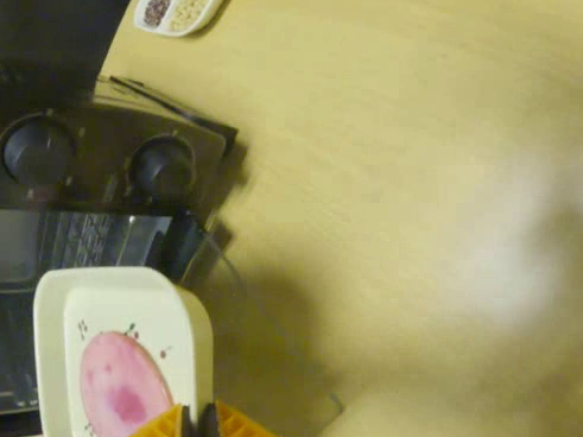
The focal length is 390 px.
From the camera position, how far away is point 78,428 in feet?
0.610

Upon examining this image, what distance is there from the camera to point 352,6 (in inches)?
8.22

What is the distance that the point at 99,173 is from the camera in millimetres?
187

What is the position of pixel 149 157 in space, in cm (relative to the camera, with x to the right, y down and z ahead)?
(-7.8, -4.0, 20.1)

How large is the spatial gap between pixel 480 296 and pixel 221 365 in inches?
8.23

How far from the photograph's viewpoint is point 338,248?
0.704ft

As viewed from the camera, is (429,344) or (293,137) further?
(293,137)

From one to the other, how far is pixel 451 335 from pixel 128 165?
199mm

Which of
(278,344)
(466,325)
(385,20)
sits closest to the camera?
(466,325)

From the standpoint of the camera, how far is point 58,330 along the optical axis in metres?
0.204

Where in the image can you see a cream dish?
(125, 310)

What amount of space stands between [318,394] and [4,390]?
0.314 metres

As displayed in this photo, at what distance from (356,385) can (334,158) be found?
14.7 centimetres

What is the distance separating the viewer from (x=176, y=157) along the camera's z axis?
206 mm

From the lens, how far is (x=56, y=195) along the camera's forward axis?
0.573 feet

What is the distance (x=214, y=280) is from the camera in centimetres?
28.5

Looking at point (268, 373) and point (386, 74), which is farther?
point (268, 373)

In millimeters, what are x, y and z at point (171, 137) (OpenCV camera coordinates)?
(-67, -55, 209)
